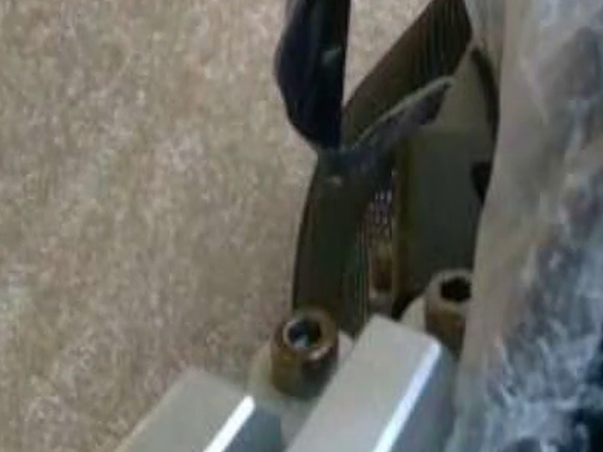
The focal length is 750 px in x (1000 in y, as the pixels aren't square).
Work out how far point (344, 408) is from the camera's viewpoint. Use centimeters.

8.6

Work out how far point (357, 375) is from the camera's viewpoint. Use centimeters.

9.0

Work out how far point (124, 195) is from the camera's viewpoint. Use centimeters.

41.8

Work out how far point (105, 16) is from the camera's viewpoint. Use centimeters.

44.8

